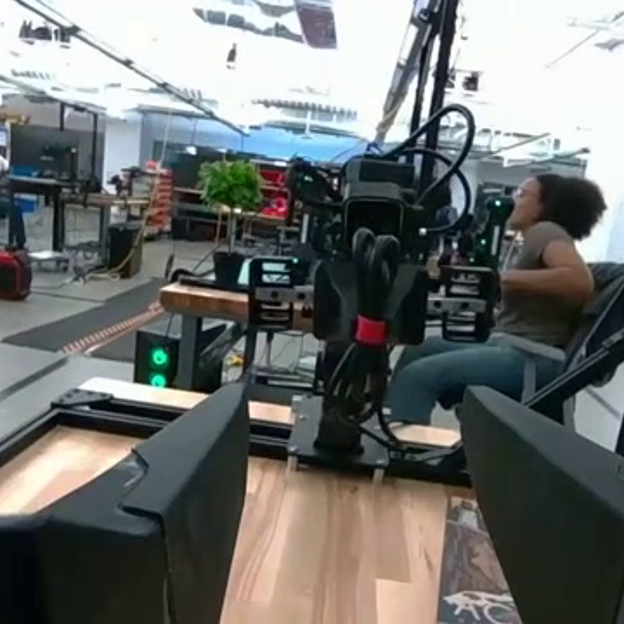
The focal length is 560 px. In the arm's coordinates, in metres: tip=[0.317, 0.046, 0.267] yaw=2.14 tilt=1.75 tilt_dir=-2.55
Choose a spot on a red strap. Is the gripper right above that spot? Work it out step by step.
Red strap: at (371, 328)
Spot straight below the gripper: below the image
Gap right in the image ≈ 0.035 m
Gap up in the image ≈ 0.323 m
Image right, in the arm's axes = (cos(yaw), sin(yaw)) = (cos(2.14), sin(2.14)) = (-0.539, 0.842)
Image up, in the arm's axes = (-sin(yaw), cos(yaw)) = (-0.842, -0.539)
Move = gap right × image right + gap up × image up = 0.035 × (-0.539, 0.842) + 0.323 × (-0.842, -0.539) = (-0.291, -0.145) m
Goal = tip + move = (0.317, 0.046) + (-0.291, -0.145) = (0.026, -0.099) m
Length of the move = √((-0.291)² + (-0.145)²) = 0.325 m
Lined up (within 0.02 m)? 0.325 ≥ 0.02, so no
